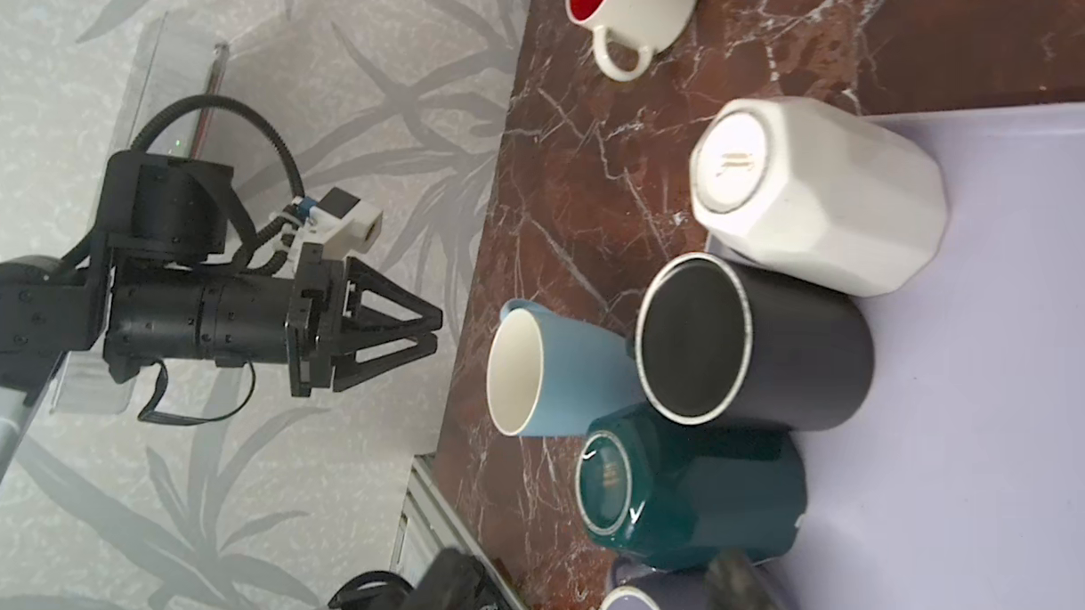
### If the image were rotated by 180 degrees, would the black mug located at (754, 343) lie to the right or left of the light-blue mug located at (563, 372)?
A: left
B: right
A

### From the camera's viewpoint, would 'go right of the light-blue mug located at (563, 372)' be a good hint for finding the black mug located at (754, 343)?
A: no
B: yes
B

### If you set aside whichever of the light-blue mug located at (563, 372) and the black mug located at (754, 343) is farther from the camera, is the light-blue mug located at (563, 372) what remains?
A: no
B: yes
A

